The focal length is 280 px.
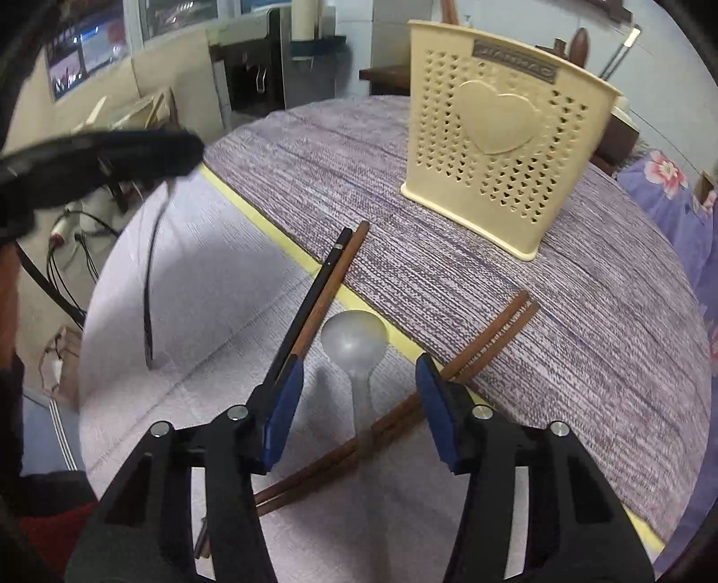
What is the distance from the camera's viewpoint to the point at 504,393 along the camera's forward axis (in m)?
0.135

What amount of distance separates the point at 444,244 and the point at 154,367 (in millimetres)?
225

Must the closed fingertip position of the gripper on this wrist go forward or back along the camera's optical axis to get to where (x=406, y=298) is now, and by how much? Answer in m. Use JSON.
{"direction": "forward", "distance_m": 0.043}

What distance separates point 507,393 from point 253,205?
0.244 meters

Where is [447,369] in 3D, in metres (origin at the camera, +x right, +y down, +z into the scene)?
(0.048, 0.044, 0.141)

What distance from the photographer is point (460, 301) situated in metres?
0.171

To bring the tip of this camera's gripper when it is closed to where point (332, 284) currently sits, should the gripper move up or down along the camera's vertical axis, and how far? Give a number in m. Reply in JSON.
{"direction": "up", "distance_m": 0.039}

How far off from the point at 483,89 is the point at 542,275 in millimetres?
144

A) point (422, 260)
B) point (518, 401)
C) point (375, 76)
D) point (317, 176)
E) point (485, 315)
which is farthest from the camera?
point (375, 76)

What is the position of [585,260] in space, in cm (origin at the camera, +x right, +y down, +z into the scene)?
(21.4, -2.8, 19.6)

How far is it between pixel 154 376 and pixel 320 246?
0.490ft

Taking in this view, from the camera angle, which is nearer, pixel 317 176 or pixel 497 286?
pixel 497 286

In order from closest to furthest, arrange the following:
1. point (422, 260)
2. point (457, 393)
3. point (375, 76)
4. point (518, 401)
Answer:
1. point (457, 393)
2. point (518, 401)
3. point (422, 260)
4. point (375, 76)

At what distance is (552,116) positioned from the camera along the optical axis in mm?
106

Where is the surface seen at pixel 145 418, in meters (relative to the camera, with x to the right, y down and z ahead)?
(-0.133, 0.080, 0.118)

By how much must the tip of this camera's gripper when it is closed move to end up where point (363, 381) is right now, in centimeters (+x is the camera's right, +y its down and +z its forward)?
(0.1, 1.2, 1.2)

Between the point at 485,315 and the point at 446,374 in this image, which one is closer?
the point at 446,374

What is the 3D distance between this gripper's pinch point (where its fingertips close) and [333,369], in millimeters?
23

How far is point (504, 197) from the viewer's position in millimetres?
172

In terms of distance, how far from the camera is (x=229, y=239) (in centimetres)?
20.4

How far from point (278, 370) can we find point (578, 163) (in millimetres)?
217

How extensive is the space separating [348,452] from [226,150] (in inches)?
14.41

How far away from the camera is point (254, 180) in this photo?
0.253 m

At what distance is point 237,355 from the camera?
14.8 centimetres

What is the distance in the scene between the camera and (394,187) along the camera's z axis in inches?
9.45

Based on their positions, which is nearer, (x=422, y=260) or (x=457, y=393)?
(x=457, y=393)

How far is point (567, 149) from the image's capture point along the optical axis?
11.4cm
